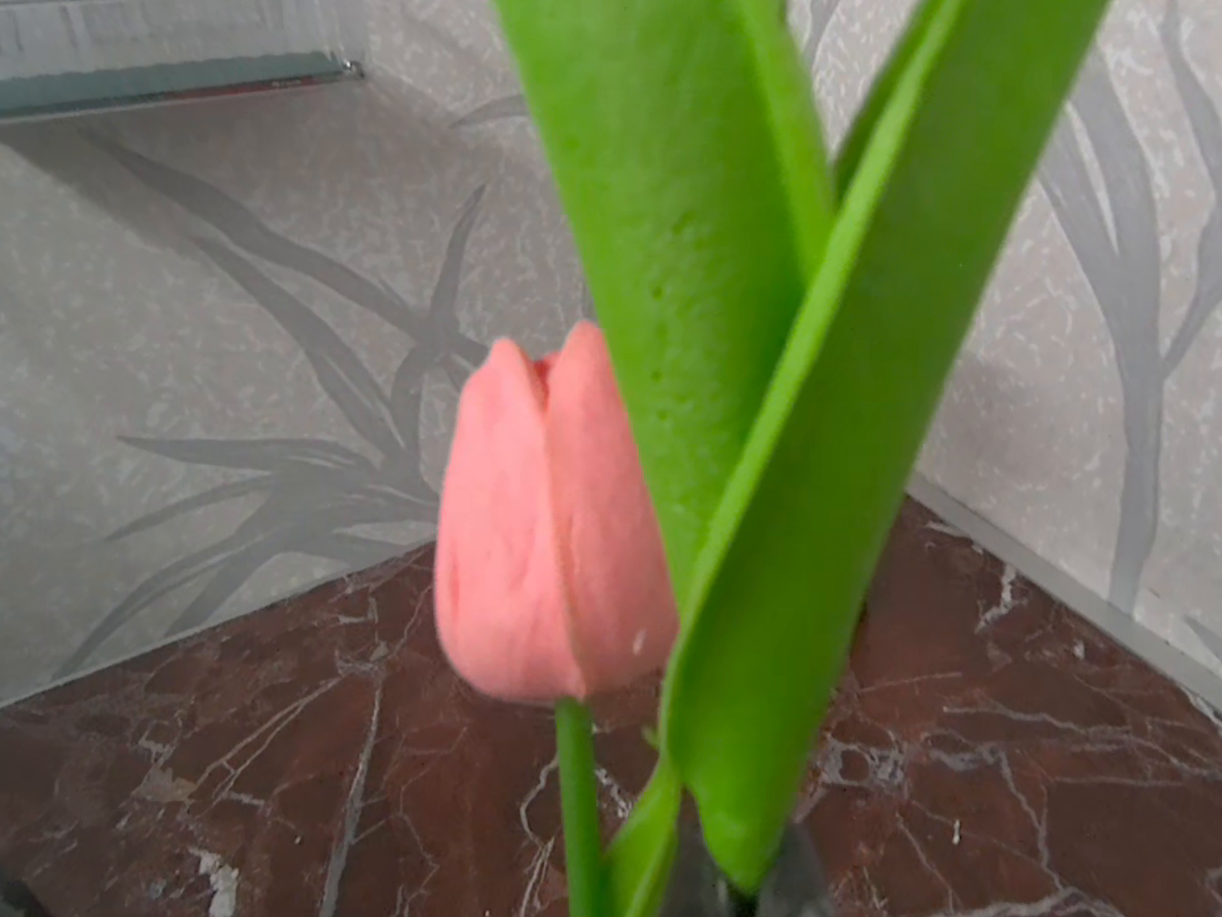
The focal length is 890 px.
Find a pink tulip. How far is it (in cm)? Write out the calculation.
Position in the image: (549, 518)
Opposite edges: (500, 340), (573, 697)
Apparent size = √((573 - 500)² + (697 - 340)²) = 364 px
True size ≈ 4.6 cm
Distance from the camera = focal length · true size / apparent size = 890 · 4.6 / 364 = 11.2 cm
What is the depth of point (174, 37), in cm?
54.9
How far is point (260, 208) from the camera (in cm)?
62.7
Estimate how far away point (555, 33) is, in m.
0.061
